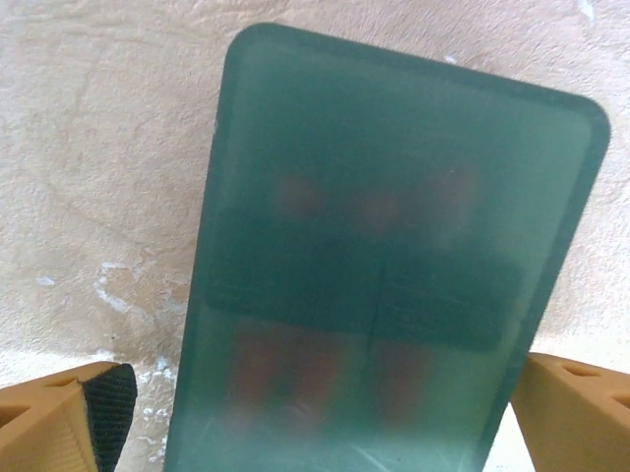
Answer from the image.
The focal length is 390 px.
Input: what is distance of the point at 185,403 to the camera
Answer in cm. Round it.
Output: 8 cm.
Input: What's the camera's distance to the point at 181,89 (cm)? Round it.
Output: 9 cm.
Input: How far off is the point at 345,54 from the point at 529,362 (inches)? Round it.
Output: 3 in.
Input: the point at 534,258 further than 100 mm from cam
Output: Nope.
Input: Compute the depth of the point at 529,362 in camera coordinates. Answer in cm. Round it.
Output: 8 cm.
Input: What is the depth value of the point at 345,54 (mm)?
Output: 65 mm.
